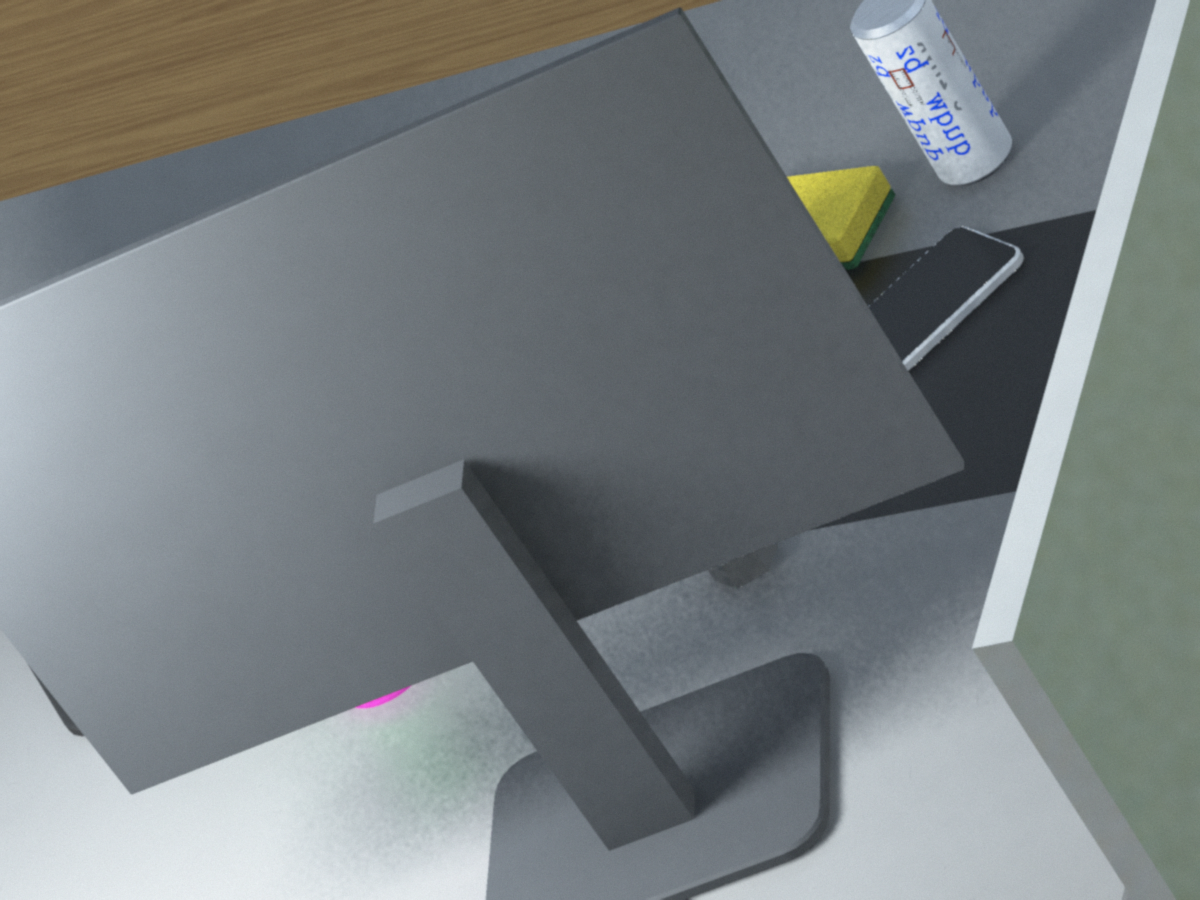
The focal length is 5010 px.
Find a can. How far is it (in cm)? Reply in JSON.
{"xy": [933, 88], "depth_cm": 316.7}
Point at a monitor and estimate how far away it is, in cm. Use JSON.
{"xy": [463, 459], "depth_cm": 273.5}
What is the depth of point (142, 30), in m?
5.718
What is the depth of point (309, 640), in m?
2.820
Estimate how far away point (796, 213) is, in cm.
262.5
